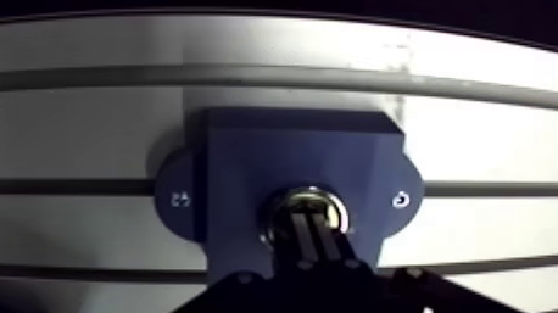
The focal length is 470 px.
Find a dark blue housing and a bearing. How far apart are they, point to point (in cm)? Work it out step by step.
Dark blue housing: pixel (246, 149), depth ≈ 16.8 cm
Bearing: pixel (279, 206), depth ≈ 17.3 cm
Difference across the image ≈ 2.4 cm
Depth difference = 17.3 - 16.8 = 0.5 cm
Distance = √(difference across the image² + depth difference²) = √(2.4² + 0.5²) = 2.5 cm
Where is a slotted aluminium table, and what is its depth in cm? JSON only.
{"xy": [16, 126], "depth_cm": 18.5}
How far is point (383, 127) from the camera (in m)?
0.171
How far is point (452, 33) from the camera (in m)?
0.173
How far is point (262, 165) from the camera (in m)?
0.171
